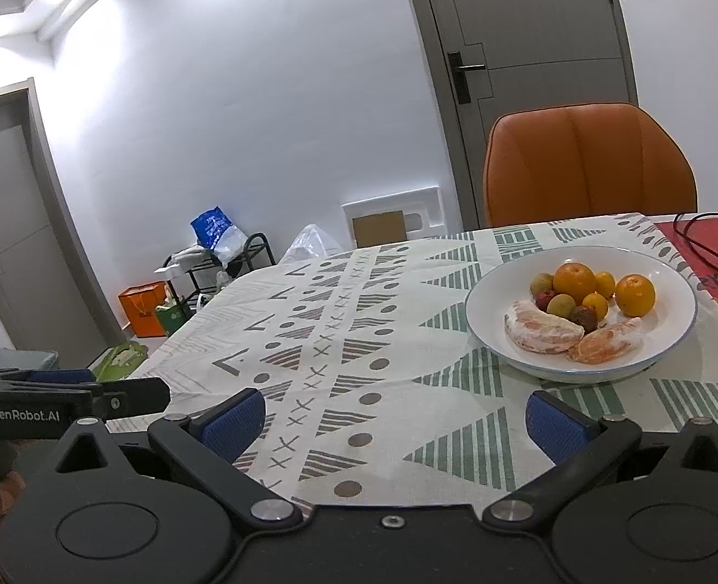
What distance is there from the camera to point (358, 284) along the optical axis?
21.43 inches

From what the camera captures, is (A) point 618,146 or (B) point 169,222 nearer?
(A) point 618,146

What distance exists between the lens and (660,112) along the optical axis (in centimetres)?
112.9

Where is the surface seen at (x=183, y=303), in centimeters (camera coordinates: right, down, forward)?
(-103.5, 6.4, 224.5)

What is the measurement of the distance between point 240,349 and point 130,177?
2.256 m

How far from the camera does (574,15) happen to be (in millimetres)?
1228

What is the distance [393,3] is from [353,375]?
1678mm

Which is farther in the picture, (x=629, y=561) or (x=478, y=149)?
(x=478, y=149)

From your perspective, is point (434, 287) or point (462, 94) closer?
point (434, 287)

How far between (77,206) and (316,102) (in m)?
1.834

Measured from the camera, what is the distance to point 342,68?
5.301ft

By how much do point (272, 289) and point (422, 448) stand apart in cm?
41.4

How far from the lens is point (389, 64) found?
1.558m

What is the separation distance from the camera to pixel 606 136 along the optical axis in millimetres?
701

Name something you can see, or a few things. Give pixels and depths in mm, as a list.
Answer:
- white bowl (677, 338): 220 mm
- tablecloth (325, 327): 456 mm
- orange chair (589, 163): 732 mm

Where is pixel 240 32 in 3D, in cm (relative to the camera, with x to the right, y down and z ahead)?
(-59.7, -124.0, 162.6)

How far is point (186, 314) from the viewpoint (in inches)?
89.10

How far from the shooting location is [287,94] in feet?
5.681
